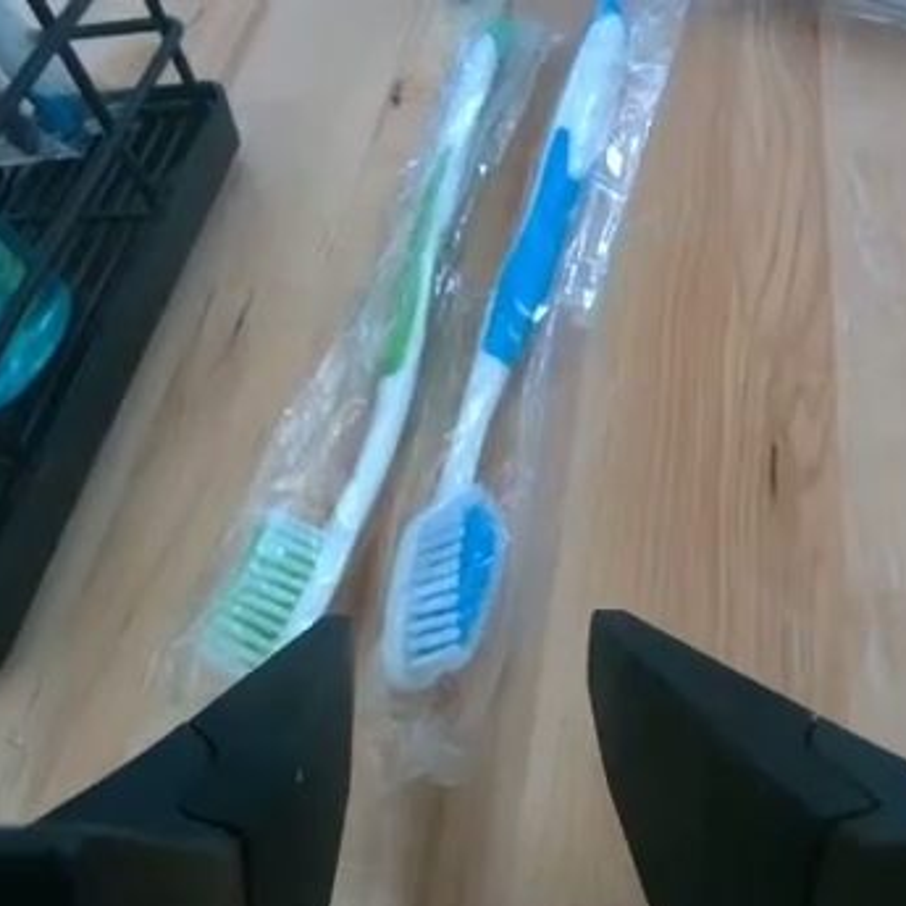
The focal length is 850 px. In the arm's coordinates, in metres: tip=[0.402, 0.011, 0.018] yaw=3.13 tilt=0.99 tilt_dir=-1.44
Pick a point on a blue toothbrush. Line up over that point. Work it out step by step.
Blue toothbrush: pixel (450, 573)
Spot straight below the gripper: (506, 704)
Error right in the image ≈ -0.006 m
Error up in the image ≈ 0.019 m
Image right, in the arm's axes = (cos(yaw), sin(yaw)) = (cos(3.13), sin(3.13)) = (-1.000, 0.012)
Image up, in the arm's axes = (-sin(yaw), cos(yaw)) = (-0.012, -1.000)
Move = error right × image right + error up × image up = -0.006 × (-1.000, 0.012) + 0.019 × (-0.012, -1.000) = (0.006, -0.019) m
Goal = tip + move = (0.402, 0.011) + (0.006, -0.019) = (0.408, -0.008) m
Distance to move = √(0.006² + (-0.019)²) = 0.01992 m
Lined up before moving (within 0.02 m)? 0.01992 < 0.02, so yes
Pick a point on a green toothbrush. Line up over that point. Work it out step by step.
Green toothbrush: pixel (387, 421)
Spot straight below the gripper: (506, 704)
Error right in the image ≈ -0.017 m
Error up in the image ≈ 0.052 m
Image right, in the arm's axes = (cos(yaw), sin(yaw)) = (cos(3.13), sin(3.13)) = (-1.000, 0.012)
Image up, in the arm's axes = (-sin(yaw), cos(yaw)) = (-0.012, -1.000)
Move = error right × image right + error up × image up = -0.017 × (-1.000, 0.012) + 0.052 × (-0.012, -1.000) = (0.016, -0.052) m
Goal = tip + move = (0.402, 0.011) + (0.016, -0.052) = (0.418, -0.041) m
Distance to move = √(0.016² + (-0.052)²) = 0.054 m
Lined up before moving (within 0.02 m)? 0.054 ≥ 0.02, so no
